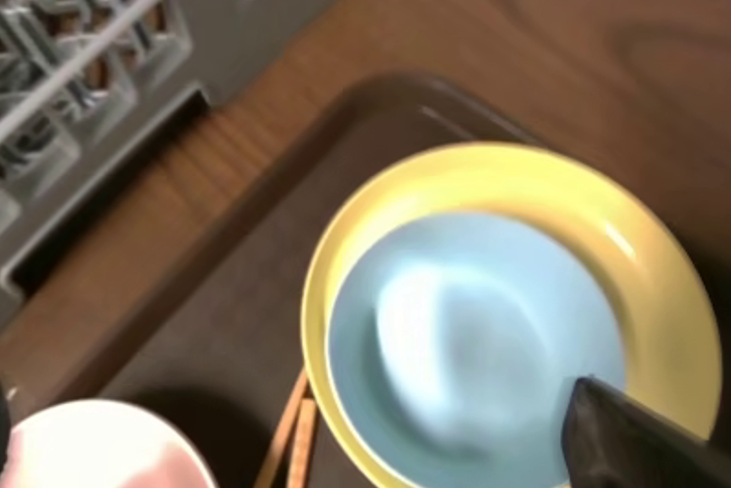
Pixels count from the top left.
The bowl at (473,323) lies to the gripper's right.
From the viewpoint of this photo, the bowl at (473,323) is 0.286 m away.
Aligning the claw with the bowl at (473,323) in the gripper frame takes 0.093 m to the right and 0.097 m down.
